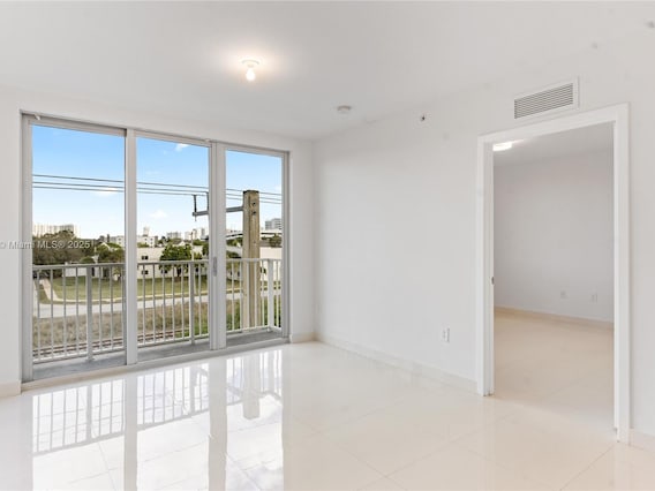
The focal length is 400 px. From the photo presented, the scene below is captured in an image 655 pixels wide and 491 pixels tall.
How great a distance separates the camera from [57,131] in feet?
11.5

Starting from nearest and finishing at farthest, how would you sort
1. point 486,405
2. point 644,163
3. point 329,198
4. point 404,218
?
point 644,163 < point 486,405 < point 404,218 < point 329,198

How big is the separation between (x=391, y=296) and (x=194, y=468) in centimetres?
245

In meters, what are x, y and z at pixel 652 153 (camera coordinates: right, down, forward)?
(1.86, -0.53, 2.38)

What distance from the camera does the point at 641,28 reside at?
7.82 ft

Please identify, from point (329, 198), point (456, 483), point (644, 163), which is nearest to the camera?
point (456, 483)

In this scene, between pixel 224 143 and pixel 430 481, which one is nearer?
pixel 430 481

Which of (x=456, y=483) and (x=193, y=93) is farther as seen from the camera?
(x=193, y=93)

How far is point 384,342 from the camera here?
13.5ft

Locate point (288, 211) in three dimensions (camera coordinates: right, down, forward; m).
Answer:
(-0.48, -0.42, 4.89)

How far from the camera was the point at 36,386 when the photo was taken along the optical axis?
129 inches

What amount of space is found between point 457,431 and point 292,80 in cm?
274

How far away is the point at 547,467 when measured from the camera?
220 cm

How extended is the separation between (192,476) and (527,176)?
6276 mm

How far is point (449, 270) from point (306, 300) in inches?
79.1

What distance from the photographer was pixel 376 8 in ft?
7.09

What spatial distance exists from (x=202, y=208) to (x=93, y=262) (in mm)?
1192

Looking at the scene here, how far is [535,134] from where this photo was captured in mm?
2954

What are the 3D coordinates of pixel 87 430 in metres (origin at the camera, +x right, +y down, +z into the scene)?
(-1.57, 1.20, 2.56)

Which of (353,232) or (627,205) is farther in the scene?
(353,232)

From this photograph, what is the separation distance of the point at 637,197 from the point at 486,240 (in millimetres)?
1008

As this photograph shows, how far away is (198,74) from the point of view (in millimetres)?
2936

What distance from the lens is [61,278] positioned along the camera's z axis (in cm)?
384
